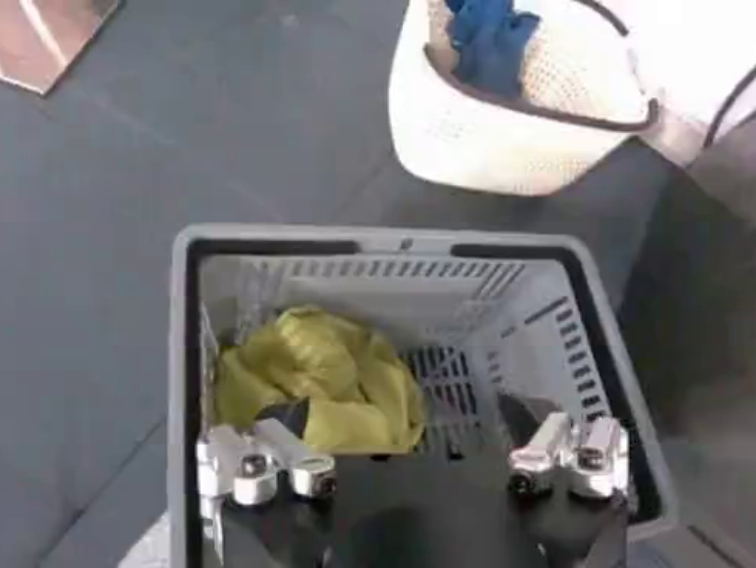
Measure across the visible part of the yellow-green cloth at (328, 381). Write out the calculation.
Actual span ≈ 24.9 cm
Endpoints: (222, 352), (425, 409)
Span in pixels = √((425 − 222)² + (409 − 352)²) = 211 px
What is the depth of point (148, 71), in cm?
80.8
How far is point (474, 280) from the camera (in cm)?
61.0
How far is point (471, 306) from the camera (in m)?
0.66
